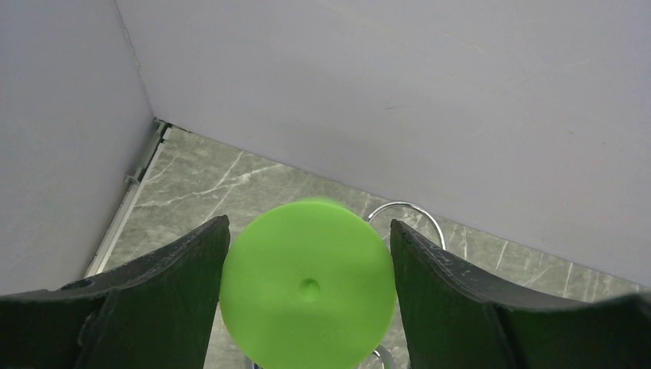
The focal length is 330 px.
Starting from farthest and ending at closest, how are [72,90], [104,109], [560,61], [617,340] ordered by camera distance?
[104,109]
[72,90]
[560,61]
[617,340]

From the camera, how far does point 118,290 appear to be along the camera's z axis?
69 mm

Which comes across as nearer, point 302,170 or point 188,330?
point 188,330

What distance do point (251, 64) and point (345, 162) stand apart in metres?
0.207

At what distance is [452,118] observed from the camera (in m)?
0.375

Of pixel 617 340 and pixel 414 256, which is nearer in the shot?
pixel 617 340

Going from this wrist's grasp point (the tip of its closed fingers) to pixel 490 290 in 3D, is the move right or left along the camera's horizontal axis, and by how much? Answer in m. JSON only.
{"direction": "right", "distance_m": 0.043}

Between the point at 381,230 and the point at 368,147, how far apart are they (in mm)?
166

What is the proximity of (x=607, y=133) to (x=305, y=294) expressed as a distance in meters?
0.376

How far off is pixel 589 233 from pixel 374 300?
574 millimetres

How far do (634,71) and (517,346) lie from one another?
0.334 metres

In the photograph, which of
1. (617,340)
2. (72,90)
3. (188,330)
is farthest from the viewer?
(72,90)

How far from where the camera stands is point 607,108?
31.0 centimetres

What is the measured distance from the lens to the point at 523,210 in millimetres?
517

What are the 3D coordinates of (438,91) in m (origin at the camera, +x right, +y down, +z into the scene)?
(0.120, -0.099, 0.346)

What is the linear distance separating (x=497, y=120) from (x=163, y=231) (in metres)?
0.459

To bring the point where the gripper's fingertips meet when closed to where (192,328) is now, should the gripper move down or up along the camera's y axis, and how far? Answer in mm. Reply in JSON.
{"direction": "down", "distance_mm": 28}

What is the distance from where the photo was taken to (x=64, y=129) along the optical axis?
33.1 centimetres

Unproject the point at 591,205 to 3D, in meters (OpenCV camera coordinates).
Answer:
(0.376, 0.027, 0.461)

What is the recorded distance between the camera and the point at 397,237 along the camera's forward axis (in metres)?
0.134

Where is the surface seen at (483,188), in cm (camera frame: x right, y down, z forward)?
(23.5, 0.3, 48.8)

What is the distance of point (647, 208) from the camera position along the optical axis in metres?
0.434

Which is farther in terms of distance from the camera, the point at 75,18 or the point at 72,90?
the point at 72,90

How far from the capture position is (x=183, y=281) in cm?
9.8

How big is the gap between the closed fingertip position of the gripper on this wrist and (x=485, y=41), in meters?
0.241

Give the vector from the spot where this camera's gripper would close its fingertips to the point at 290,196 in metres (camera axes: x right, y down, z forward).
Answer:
(-0.049, -0.002, 0.393)

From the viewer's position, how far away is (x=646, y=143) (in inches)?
13.25
